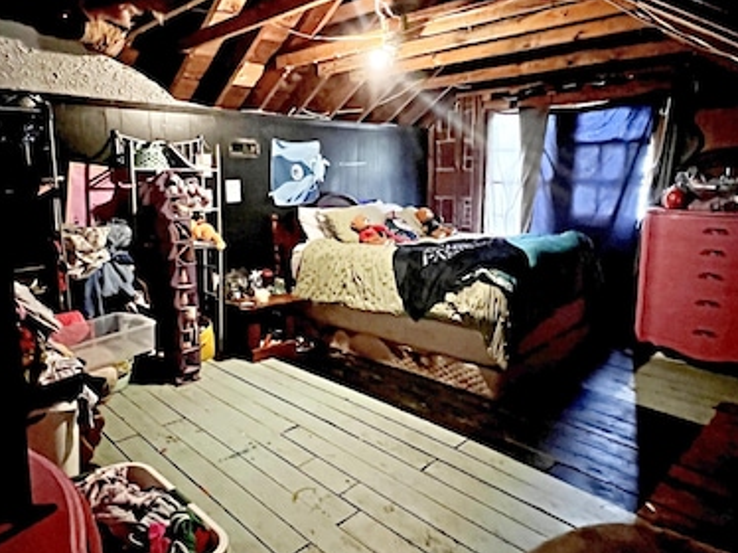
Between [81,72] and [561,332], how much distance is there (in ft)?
14.9

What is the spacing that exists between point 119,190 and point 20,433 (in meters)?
3.51

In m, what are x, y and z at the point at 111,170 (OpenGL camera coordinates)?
(-2.21, 0.91, -3.91)

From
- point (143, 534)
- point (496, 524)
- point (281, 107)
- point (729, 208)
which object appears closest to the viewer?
point (143, 534)

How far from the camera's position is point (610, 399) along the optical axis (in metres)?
3.78

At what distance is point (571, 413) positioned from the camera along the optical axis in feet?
11.6

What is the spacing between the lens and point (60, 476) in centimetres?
134

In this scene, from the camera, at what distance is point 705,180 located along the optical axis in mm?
4423

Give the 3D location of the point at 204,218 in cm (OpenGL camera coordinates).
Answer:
(-153, 55, -429)

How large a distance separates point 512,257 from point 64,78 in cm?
370

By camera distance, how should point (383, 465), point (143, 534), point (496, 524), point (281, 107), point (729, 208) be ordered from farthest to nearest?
point (281, 107) > point (729, 208) > point (383, 465) > point (496, 524) > point (143, 534)

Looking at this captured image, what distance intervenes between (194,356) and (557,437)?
2.78m

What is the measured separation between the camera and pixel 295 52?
429 cm

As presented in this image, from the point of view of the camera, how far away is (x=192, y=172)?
14.1 ft

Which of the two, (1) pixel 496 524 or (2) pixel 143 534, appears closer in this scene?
(2) pixel 143 534

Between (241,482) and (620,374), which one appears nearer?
(241,482)

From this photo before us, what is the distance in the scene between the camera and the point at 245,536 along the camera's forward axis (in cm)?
224

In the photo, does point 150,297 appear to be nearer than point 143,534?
No

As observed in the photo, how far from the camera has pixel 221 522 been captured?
2.33 m

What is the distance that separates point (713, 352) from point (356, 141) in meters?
4.07

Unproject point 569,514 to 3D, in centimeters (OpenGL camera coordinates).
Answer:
(95, -113, -244)

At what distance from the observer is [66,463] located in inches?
81.6

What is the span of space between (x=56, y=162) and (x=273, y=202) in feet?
6.90
